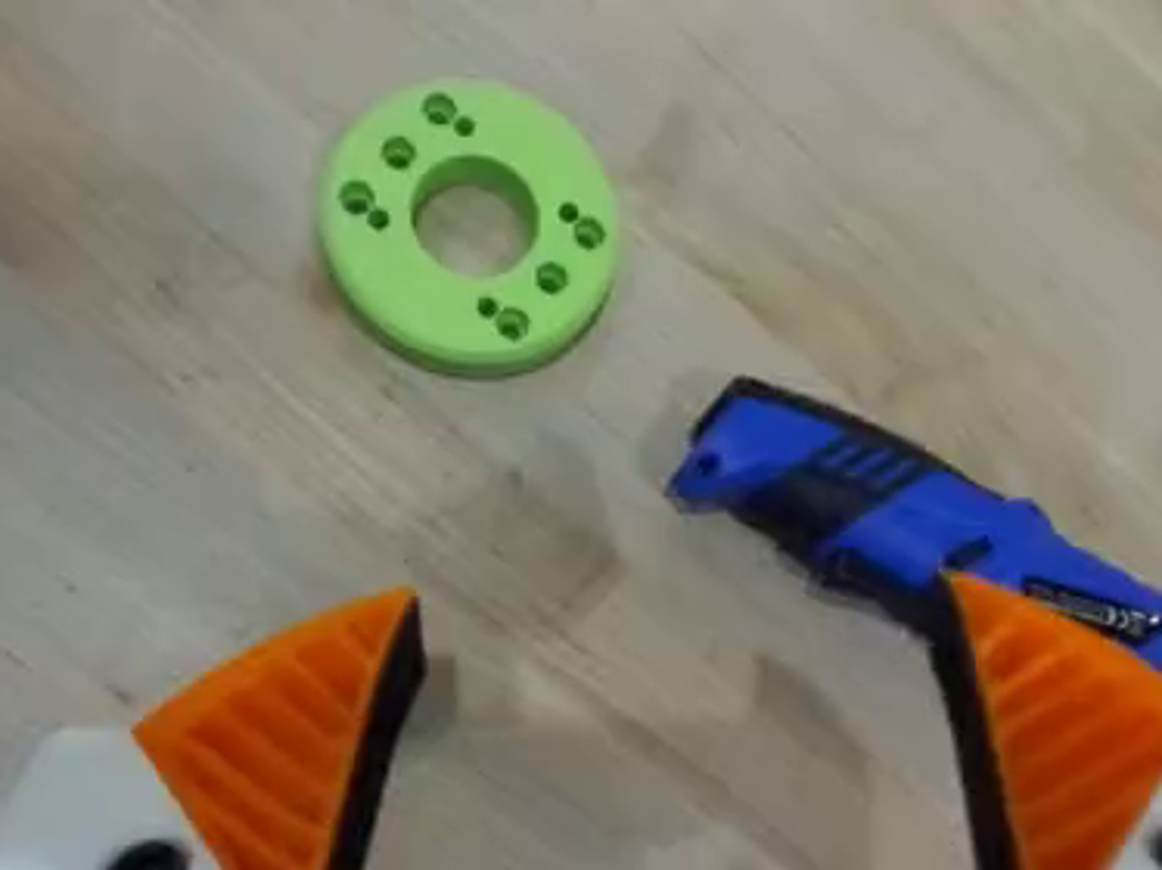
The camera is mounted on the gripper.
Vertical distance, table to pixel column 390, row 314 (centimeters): 2.1
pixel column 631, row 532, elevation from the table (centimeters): 0.0
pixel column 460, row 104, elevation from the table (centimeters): 2.1
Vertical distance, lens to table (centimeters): 34.5
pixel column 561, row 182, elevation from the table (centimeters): 2.1
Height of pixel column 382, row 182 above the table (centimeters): 2.1
